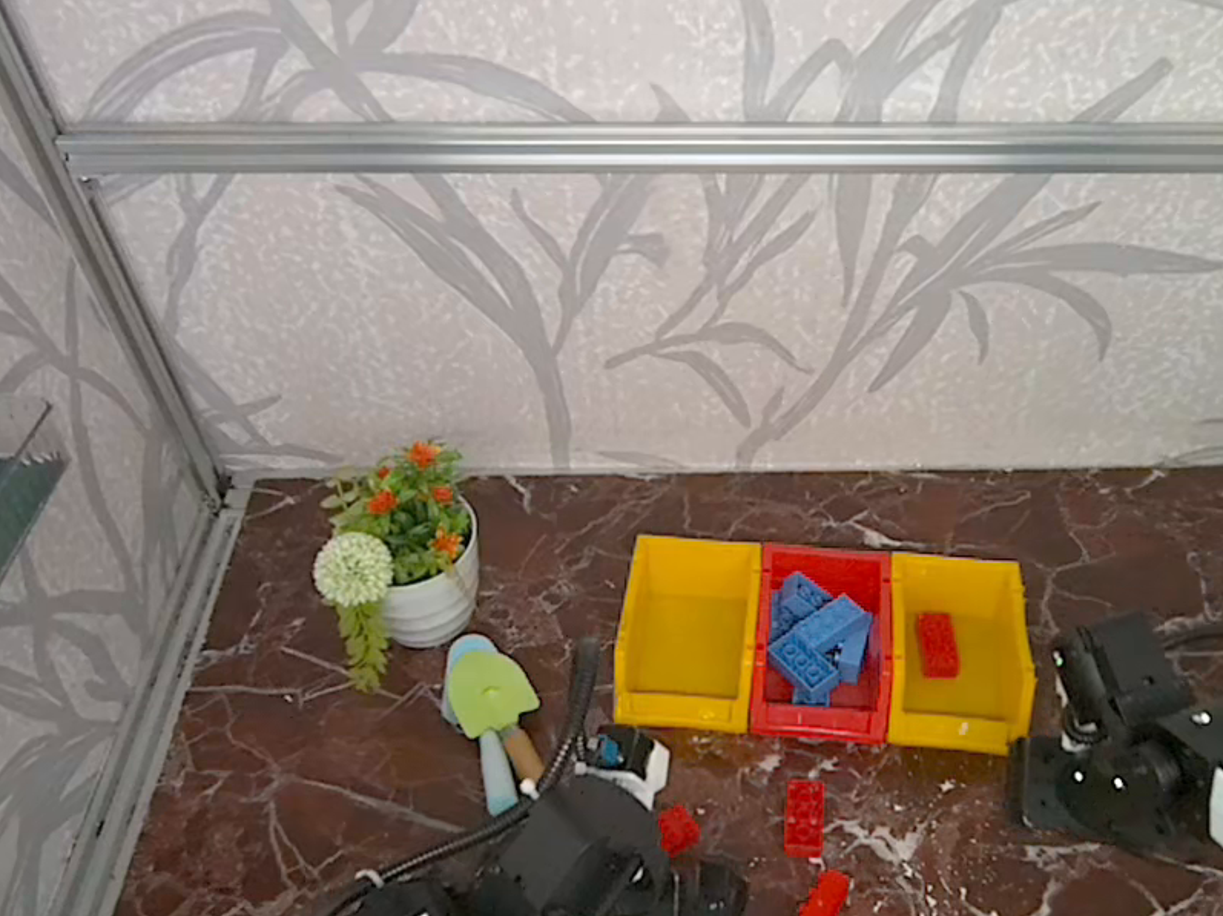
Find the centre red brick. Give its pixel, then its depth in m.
(818, 913), 0.889 m
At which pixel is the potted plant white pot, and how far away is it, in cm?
(399, 562), 98.3 cm
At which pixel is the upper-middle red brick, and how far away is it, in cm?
(804, 804), 96.4 cm
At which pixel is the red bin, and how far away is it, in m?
(858, 715), 0.997 m
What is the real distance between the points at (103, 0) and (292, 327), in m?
0.32
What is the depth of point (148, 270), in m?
1.06
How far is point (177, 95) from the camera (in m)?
0.94
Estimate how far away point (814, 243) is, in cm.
105.8
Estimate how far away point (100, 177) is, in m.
0.97
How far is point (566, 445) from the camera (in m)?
1.25
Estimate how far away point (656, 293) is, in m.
1.10
